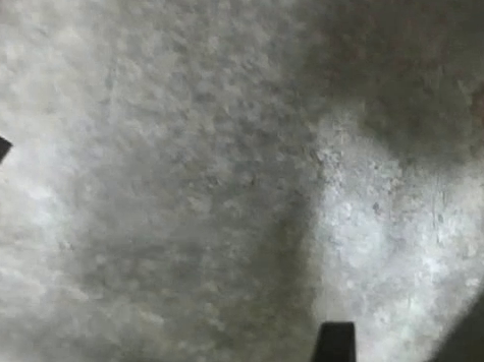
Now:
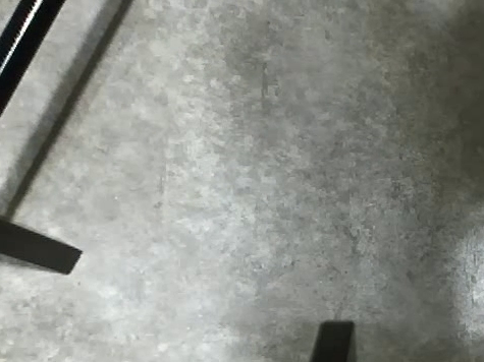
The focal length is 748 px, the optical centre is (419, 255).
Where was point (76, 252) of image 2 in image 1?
[6, 144]
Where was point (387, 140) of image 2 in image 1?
[365, 62]
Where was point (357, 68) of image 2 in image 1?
out of view
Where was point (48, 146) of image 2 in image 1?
out of view
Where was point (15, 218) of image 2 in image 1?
out of view
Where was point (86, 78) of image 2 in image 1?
out of view
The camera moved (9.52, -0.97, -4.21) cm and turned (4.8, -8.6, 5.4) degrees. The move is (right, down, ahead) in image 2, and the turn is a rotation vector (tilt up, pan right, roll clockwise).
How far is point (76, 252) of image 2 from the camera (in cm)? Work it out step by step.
Match in image 1: (6, 144)
Lens distortion: small
Corrected for the turn = (6, 144) rotated by (-4.8, 8.6, -5.4) degrees = (139, 244)
Parallax in x = 139 - 76 = 63 px
Pixels from centre = 139 - 419 = -280 px
Depth = (focal length × move right - pixels from centre × move ahead) / parallax = (748 × 9.52 - (-280) × (-4.21)) / 63 = (7120.96 - 1178.8) / 63 = 5942.16 / 63 = 94.3 cm
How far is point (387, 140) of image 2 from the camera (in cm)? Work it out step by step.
Match in image 1: (365, 62)
Lens distortion: small
Corrected for the turn = (365, 62) rotated by (-4.8, 8.6, -5.4) degrees = (463, 128)
Parallax in x = 463 - 387 = 76 px
Pixels from centre = 463 - 419 = 44 px
Depth = (focal length × move right - pixels from centre × move ahead) / parallax = (748 × 9.52 - 44 × (-4.21)) / 76 = (7120.96 - (-185.24)) / 76 = 7306.2 / 76 = 96.1 cm
